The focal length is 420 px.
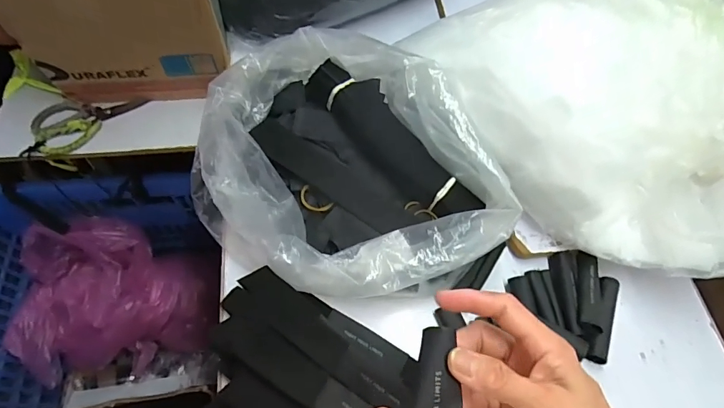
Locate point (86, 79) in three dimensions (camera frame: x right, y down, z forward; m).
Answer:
(-0.456, -0.206, 0.695)

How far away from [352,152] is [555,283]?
311 mm

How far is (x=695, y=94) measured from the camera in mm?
430

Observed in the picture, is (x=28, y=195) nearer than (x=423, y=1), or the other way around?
(x=423, y=1)

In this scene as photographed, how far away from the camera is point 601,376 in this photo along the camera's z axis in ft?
1.628

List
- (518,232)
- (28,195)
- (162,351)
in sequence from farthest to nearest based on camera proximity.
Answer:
(162,351) → (28,195) → (518,232)

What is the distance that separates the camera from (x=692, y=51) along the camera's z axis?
0.428 metres

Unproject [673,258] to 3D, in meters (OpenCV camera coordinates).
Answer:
(0.348, 0.061, 0.468)

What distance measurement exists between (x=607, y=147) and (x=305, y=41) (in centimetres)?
39.3

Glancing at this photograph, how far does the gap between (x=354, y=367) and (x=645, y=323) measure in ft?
1.216

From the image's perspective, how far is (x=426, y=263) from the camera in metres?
0.474

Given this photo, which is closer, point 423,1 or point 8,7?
point 8,7

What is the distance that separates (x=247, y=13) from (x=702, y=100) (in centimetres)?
62.1

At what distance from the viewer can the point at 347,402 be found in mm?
438

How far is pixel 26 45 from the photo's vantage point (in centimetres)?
61.3

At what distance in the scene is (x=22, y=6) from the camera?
0.581m

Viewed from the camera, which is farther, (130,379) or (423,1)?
(130,379)

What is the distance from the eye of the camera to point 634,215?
1.600 ft

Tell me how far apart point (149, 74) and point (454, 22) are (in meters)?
0.503

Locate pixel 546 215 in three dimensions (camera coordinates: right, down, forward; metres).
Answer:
(0.227, 0.014, 0.515)

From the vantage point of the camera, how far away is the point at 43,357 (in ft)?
3.085

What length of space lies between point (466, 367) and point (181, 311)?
3.038ft

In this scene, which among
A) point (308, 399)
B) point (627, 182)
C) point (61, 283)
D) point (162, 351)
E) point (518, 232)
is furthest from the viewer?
point (162, 351)
